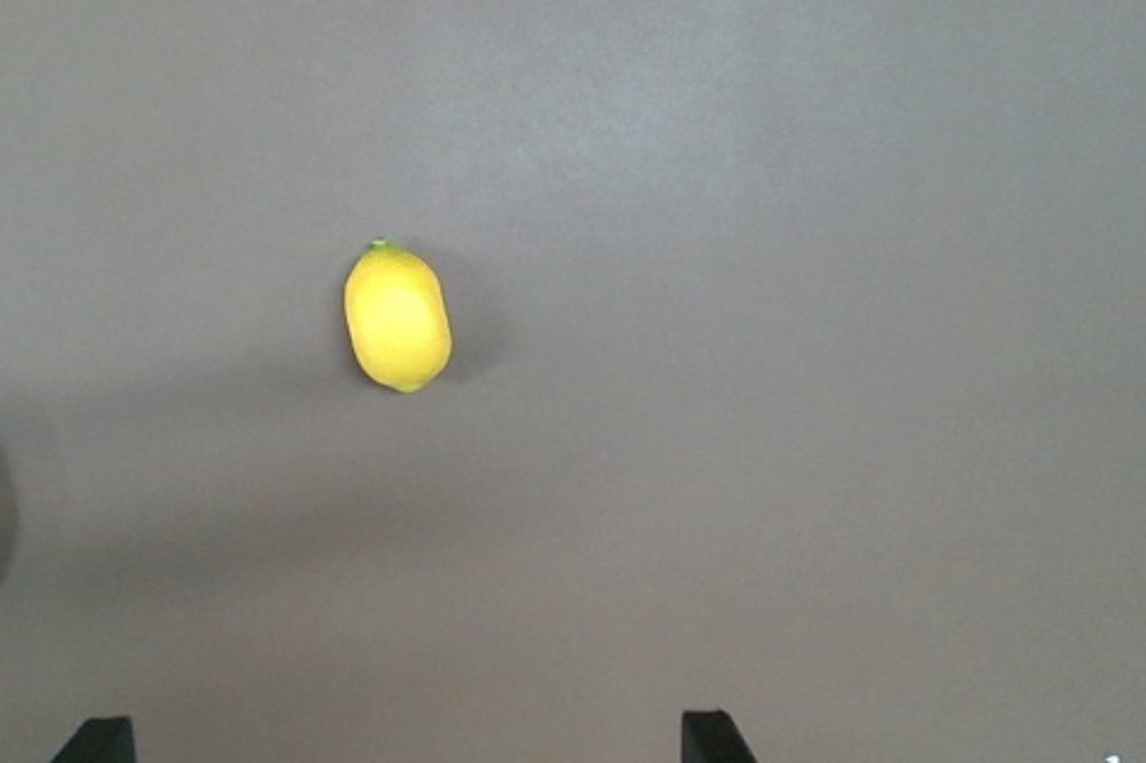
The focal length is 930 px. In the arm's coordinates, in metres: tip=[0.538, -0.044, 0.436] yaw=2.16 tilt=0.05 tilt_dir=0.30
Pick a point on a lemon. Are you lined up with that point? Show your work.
Lemon: pixel (395, 302)
Going straight down, the gripper lands at: (459, 366)
Error right in the picture ~ -0.035 m
Error up in the picture ~ 0.046 m
Picture right, in the arm's axes = (cos(yaw), sin(yaw)) = (cos(2.16), sin(2.16)) = (-0.556, 0.831)
Picture up, in the arm's axes = (-sin(yaw), cos(yaw)) = (-0.831, -0.556)
Move = error right * picture right + error up * picture up = -0.035 * (-0.556, 0.831) + 0.046 * (-0.831, -0.556) = (-0.019, -0.055) m
Goal = tip + move = (0.538, -0.044) + (-0.019, -0.055) = (0.519, -0.099) m
Length of the move = sqrt((-0.019)**2 + (-0.055)**2) = 0.058 m
Lined up (within 0.02 m)? 0.058 >= 0.02, so no
